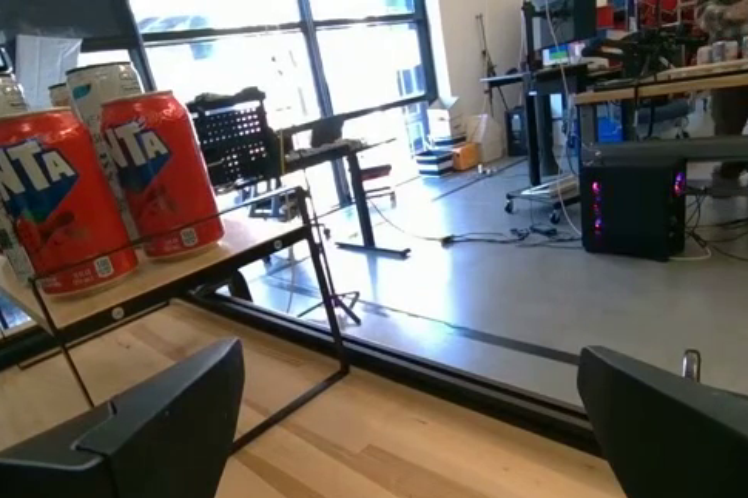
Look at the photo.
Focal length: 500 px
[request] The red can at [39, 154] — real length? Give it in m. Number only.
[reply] 0.117
